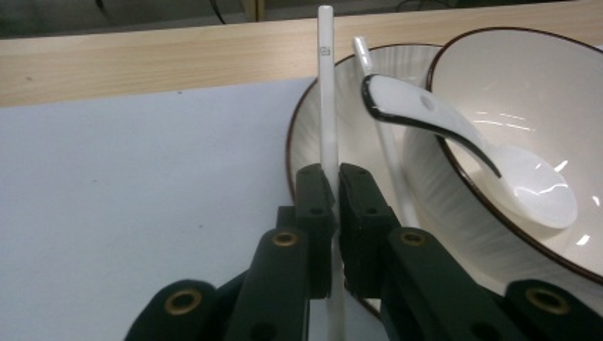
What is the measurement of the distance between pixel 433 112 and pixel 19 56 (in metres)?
0.295

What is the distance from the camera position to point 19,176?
0.153 metres

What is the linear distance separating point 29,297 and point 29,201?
0.154ft

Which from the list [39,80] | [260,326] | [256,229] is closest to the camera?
[260,326]

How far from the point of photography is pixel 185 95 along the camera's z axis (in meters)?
0.195

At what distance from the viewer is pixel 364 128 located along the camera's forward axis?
0.614ft

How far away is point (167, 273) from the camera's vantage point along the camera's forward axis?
137 millimetres

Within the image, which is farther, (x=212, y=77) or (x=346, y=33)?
(x=346, y=33)

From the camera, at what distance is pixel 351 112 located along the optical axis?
18.6 centimetres

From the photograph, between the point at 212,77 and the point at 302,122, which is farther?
the point at 212,77

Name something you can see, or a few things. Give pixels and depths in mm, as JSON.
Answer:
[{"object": "white bowl", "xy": [546, 78], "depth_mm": 142}, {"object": "white plate", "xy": [305, 121], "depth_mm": 161}, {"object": "white spoon", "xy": [470, 145], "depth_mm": 103}, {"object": "white chopstick", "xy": [326, 100], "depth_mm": 104}]

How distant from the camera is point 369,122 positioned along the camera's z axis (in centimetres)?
19.0

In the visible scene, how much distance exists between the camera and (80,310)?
0.411 ft

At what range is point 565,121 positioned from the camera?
14.4cm

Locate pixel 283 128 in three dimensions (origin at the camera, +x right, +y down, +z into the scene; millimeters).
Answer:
(-10, -25, 189)

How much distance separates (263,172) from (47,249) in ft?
0.343

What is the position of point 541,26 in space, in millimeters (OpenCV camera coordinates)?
(258, -154, 328)

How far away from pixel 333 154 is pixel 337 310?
45mm
